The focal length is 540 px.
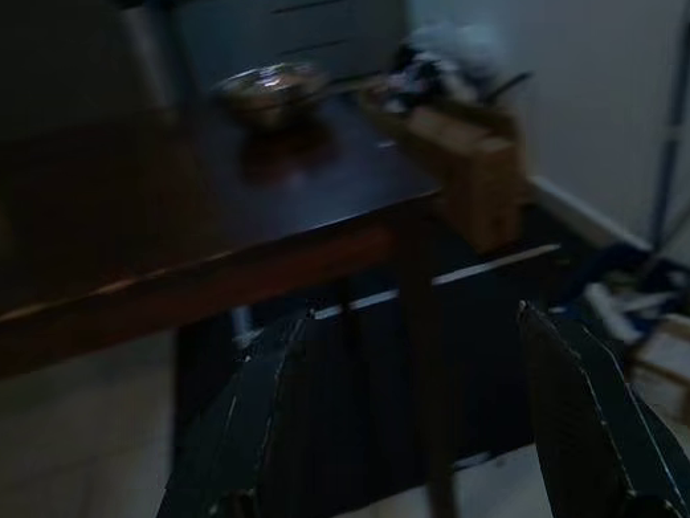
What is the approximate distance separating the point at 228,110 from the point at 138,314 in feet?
1.21

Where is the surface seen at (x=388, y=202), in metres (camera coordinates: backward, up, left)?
(-0.543, 0.058, -0.044)

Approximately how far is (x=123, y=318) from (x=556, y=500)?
50.5cm

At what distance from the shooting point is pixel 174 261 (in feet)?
1.74

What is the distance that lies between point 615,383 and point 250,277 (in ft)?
1.57

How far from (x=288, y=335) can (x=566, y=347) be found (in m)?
0.05

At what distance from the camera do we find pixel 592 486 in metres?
0.07

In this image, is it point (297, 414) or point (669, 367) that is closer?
point (297, 414)

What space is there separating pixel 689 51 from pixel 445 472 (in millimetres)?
972

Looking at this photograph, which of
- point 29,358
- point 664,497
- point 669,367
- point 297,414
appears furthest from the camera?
point 669,367

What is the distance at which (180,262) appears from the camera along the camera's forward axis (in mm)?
527

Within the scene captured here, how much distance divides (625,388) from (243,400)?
0.06 m

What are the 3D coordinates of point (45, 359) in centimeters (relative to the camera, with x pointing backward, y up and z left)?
(-52.8, -9.6, 28.5)

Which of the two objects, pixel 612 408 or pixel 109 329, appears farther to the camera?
pixel 109 329

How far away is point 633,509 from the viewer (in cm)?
6.6

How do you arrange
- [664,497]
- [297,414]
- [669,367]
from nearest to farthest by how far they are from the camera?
1. [664,497]
2. [297,414]
3. [669,367]

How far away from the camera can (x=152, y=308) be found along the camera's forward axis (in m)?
0.53

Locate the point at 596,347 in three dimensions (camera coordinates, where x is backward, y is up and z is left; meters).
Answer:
(-0.085, -0.014, -0.041)

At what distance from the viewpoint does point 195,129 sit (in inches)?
34.80

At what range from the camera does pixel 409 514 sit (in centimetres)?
99.8

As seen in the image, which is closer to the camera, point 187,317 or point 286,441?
point 286,441

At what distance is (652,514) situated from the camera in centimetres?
6.5

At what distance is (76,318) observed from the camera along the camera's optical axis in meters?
0.51
